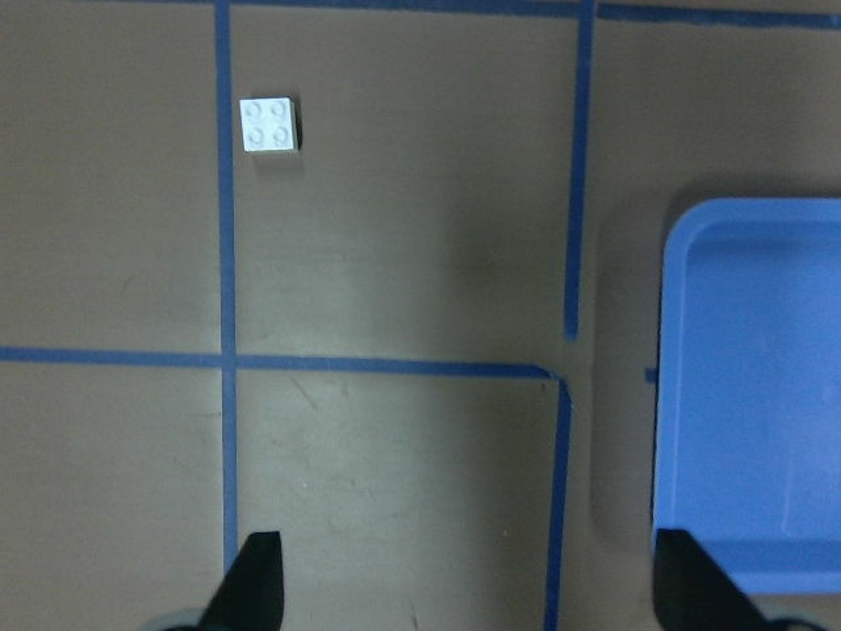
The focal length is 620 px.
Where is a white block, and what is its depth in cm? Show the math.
Position in the image: (267, 117)
Endpoints: (242, 126), (295, 123)
Apparent size = √((295 - 242)² + (126 - 123)²) = 53 px
True size ≈ 3.5 cm
Depth = focal length · true size / apparent size = 620 · 3.5 / 53 = 40.9 cm
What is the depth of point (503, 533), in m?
0.46
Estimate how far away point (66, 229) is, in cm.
41.1
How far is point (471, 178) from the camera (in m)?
0.41
